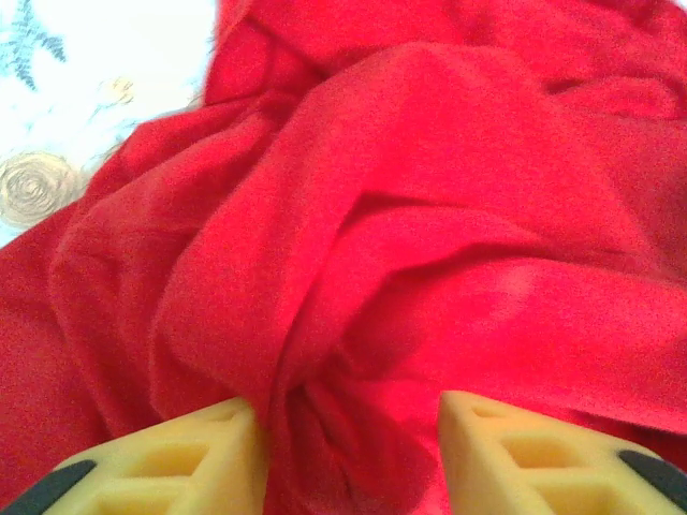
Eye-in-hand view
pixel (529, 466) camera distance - 7.1 centimeters
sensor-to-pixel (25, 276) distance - 16.3 centimeters
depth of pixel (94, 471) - 6.2 centimeters
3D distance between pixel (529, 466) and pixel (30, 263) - 18.5 centimeters
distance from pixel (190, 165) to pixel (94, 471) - 11.0 centimeters
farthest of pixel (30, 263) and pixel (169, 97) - Pixel (169, 97)
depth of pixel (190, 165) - 14.9 centimeters
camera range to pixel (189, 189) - 14.7 centimeters
